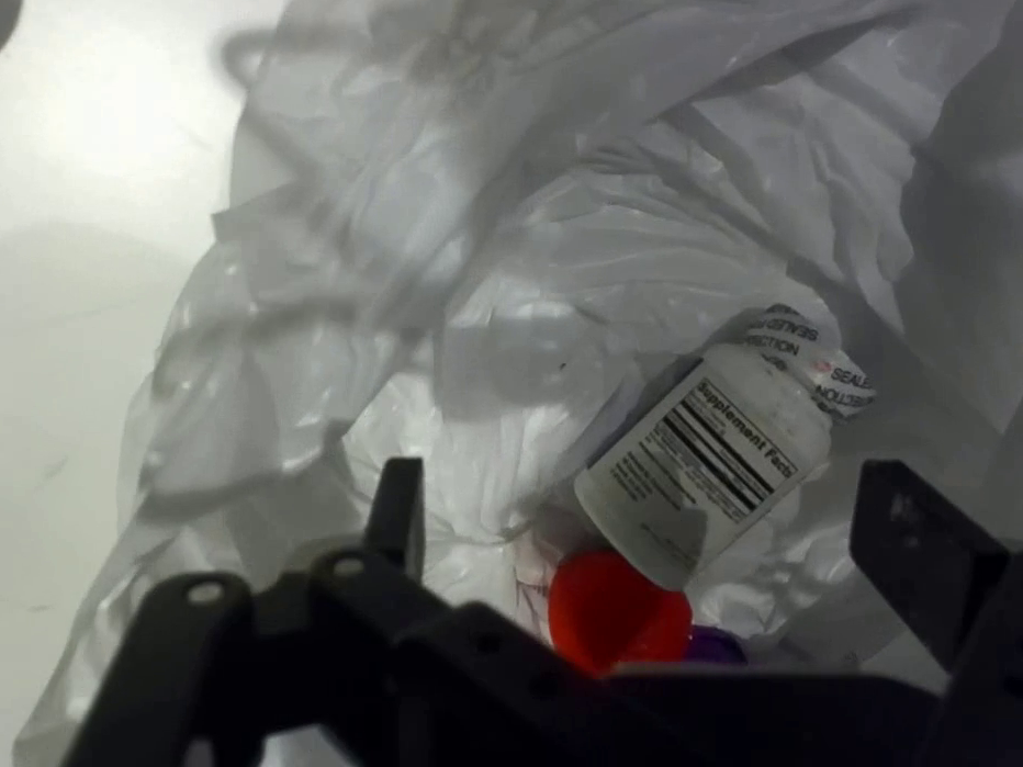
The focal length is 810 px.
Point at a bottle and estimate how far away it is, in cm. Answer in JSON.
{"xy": [723, 447], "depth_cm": 22.3}
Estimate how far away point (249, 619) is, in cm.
10.6
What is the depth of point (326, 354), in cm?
24.3
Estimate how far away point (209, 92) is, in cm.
21.8
